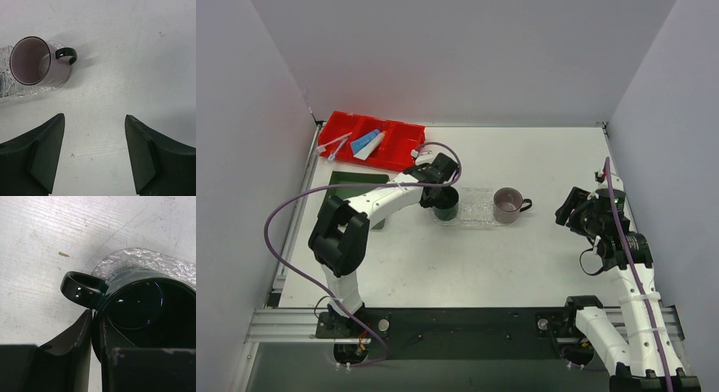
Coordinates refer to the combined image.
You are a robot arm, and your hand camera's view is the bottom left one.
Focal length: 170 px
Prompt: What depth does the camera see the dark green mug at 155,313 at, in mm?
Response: 194

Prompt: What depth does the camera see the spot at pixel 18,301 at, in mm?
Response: 212

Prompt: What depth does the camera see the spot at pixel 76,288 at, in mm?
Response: 141

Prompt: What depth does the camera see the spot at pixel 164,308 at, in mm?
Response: 187

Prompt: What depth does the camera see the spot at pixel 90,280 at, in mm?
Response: 176

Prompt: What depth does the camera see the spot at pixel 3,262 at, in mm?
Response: 198

